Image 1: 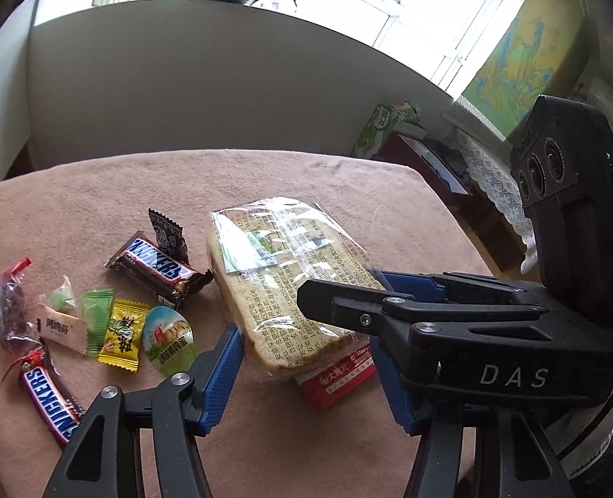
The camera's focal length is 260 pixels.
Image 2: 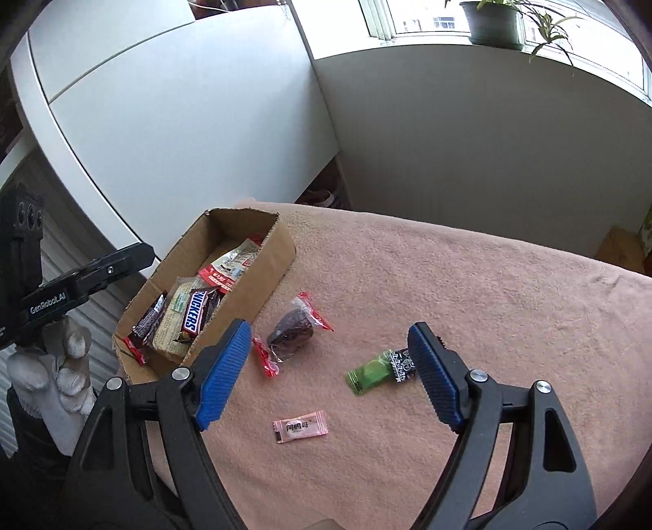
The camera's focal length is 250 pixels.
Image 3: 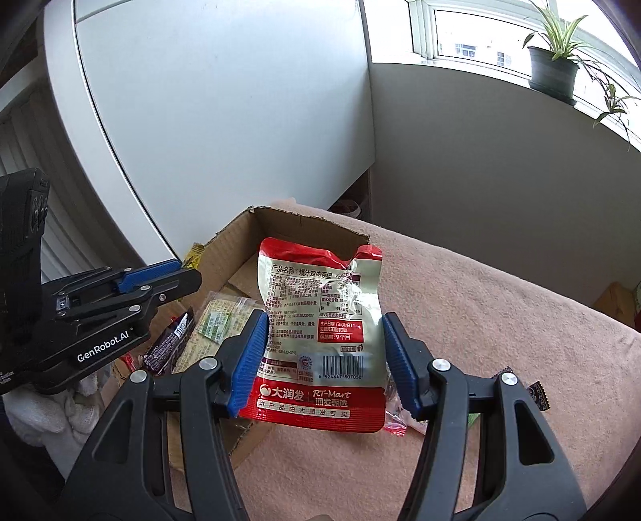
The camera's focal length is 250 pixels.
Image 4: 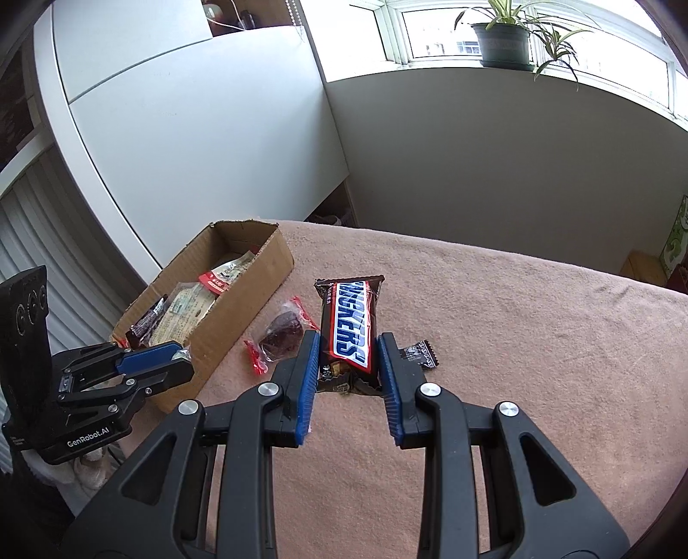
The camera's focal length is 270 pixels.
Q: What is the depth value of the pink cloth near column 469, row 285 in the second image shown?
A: Around 22.4 cm
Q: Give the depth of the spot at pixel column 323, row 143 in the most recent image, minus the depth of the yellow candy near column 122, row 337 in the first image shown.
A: 57.3 cm
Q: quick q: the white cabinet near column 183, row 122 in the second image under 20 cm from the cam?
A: No
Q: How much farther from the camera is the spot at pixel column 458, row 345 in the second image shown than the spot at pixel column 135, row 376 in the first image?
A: 8.0 cm
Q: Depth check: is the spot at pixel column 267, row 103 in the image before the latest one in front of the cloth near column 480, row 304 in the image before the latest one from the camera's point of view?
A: No
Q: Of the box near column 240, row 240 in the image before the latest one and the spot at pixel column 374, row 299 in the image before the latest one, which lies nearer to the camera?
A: The spot at pixel column 374, row 299 in the image before the latest one
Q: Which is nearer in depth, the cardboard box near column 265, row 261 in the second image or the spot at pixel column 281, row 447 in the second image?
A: The spot at pixel column 281, row 447 in the second image
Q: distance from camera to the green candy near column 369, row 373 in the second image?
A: Around 20.0 cm
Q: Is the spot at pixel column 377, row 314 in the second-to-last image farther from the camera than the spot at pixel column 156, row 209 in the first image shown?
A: No
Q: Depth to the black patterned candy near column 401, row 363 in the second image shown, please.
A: Around 19.3 cm
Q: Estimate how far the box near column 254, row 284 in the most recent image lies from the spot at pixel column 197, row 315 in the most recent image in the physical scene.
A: Around 8.0 cm
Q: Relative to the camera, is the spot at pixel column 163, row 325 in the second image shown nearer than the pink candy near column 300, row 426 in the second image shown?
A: No
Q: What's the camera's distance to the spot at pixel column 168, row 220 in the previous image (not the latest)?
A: Around 26.9 cm
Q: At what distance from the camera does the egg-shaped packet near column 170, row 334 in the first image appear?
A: Around 12.2 cm
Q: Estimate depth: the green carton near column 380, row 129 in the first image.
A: Around 82.5 cm
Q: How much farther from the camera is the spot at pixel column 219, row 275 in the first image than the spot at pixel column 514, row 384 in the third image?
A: 8.4 cm
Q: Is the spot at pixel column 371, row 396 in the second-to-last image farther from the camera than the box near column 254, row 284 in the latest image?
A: No
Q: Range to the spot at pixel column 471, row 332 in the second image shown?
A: Around 19.5 cm
